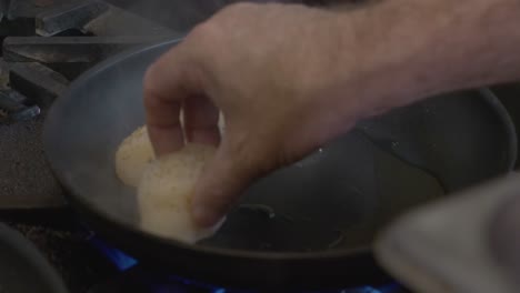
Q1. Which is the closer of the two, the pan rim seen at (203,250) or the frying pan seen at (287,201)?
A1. pan rim

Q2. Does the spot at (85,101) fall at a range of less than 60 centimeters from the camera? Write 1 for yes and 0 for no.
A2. 0

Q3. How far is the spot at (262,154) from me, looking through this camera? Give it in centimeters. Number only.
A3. 62.7

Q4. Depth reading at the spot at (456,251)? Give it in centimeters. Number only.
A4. 40.9

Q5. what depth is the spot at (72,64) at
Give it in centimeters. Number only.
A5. 89.4

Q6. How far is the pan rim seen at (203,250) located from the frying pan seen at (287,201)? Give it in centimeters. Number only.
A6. 16.2

